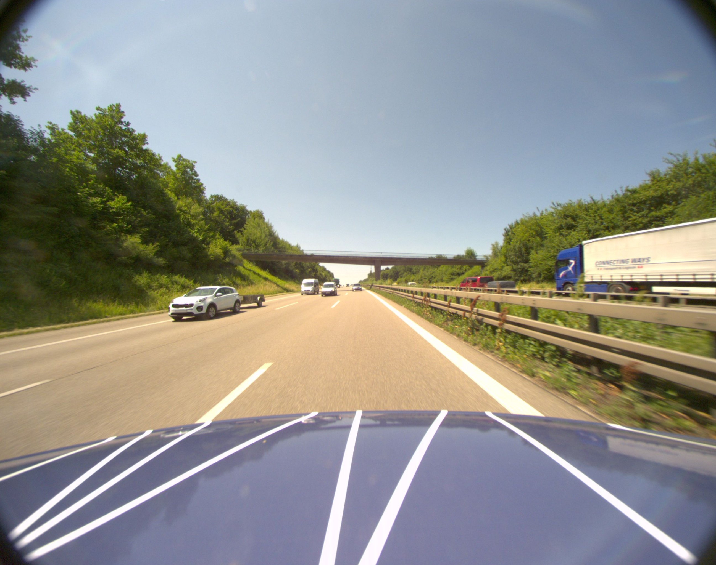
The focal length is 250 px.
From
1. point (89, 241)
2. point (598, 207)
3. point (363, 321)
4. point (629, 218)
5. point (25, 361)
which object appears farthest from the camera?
point (598, 207)

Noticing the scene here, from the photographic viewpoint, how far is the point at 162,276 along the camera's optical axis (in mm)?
25223

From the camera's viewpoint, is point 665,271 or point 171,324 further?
point 665,271

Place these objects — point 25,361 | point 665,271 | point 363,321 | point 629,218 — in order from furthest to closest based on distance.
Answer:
point 629,218 → point 665,271 → point 363,321 → point 25,361

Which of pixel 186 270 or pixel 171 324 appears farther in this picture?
pixel 186 270

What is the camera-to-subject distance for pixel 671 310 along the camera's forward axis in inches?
178

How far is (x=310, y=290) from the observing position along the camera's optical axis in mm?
37958

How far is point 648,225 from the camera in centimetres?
2456

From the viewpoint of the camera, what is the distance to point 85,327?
11688 mm

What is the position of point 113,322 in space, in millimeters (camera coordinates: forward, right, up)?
(13048, -12745, -1912)

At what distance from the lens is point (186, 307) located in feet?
39.3

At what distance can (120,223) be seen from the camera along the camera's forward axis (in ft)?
78.6

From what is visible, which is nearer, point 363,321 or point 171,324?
point 363,321

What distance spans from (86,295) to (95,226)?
8897mm

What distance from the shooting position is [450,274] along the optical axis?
71.0m

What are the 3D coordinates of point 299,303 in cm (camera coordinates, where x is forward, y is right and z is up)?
(2265, -537, -159)

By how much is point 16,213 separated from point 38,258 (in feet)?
9.35

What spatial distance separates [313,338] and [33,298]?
58.7ft

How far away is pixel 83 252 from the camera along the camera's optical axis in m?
19.7

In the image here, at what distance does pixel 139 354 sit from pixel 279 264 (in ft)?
214

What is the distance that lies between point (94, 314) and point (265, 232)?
58.5 metres

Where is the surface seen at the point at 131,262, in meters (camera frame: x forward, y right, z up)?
(21.20, -19.20, 1.93)

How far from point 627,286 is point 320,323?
1862cm
